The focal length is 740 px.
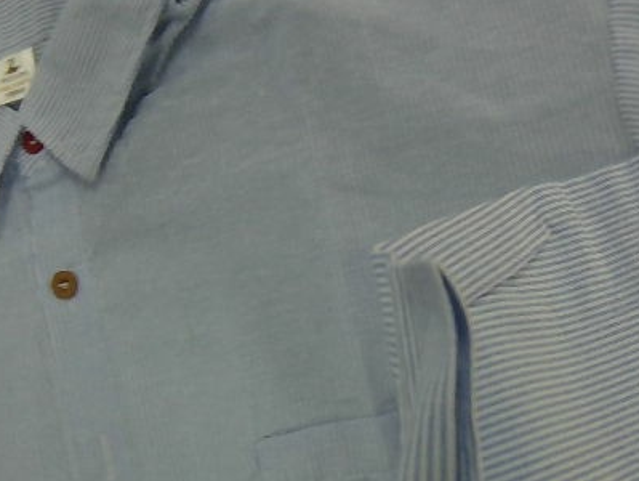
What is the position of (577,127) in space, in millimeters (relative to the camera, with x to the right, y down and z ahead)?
(97, -42, 278)

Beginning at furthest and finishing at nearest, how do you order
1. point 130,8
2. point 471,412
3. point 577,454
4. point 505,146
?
point 130,8, point 505,146, point 577,454, point 471,412

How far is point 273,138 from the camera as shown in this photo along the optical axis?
1.044 ft

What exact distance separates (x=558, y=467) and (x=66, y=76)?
267 mm

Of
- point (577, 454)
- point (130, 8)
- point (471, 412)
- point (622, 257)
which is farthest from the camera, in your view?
point (130, 8)

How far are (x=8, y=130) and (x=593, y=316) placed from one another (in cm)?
27.2

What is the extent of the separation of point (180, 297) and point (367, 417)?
98 millimetres

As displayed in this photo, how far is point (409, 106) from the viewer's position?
30.2 cm

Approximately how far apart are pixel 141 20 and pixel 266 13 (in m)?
0.06

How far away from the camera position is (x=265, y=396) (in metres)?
0.30

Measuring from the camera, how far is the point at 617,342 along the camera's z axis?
0.812 feet

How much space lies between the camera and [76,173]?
1.134ft

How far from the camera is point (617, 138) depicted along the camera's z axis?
272mm

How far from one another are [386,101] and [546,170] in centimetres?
7.0

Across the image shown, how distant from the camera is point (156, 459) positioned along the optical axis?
0.32 m

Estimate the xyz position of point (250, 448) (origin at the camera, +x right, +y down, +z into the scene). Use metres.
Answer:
(-0.028, 0.085, 0.301)

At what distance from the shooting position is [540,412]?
0.23 metres

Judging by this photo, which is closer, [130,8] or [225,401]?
[225,401]

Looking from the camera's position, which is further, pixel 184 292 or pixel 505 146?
pixel 184 292

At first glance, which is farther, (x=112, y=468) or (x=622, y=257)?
(x=112, y=468)

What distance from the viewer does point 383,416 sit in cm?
28.6

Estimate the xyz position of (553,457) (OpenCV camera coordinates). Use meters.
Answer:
(0.072, 0.067, 0.222)

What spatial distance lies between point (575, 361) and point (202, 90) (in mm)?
195
